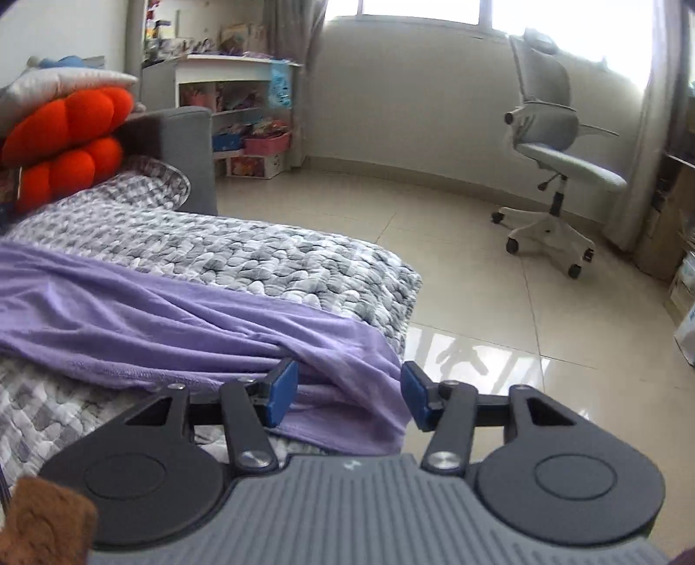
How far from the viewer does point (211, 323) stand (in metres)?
0.20

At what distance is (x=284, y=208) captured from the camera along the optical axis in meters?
1.49

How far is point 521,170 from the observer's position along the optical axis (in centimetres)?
163.1

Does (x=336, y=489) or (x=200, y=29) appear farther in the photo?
(x=200, y=29)

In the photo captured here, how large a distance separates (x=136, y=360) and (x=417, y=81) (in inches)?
77.63

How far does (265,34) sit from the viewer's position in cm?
150.4

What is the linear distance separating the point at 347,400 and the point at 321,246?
6.65 inches

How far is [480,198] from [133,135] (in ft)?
5.92

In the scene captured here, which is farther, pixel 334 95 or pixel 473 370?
pixel 334 95

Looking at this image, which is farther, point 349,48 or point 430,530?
point 349,48

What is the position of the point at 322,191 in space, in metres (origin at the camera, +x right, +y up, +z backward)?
(-0.143, 0.523, -1.698)

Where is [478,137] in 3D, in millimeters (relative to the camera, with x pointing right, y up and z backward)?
(757, 882, -1637)

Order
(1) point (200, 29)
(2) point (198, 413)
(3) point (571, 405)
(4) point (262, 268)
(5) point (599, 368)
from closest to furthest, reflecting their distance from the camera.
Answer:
1. (2) point (198, 413)
2. (4) point (262, 268)
3. (3) point (571, 405)
4. (5) point (599, 368)
5. (1) point (200, 29)

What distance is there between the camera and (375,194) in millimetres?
1709

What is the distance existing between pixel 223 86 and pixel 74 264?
176.5 centimetres

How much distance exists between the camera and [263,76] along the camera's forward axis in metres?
1.41

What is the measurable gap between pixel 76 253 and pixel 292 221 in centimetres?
112.1

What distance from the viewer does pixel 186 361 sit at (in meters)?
0.16

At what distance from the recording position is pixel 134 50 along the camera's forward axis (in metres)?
0.89

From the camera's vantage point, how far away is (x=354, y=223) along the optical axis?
1.37m

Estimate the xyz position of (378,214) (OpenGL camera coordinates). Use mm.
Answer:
(137, 341, -1472)

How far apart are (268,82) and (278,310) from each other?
1761 millimetres

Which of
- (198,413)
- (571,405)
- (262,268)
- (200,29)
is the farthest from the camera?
(200,29)
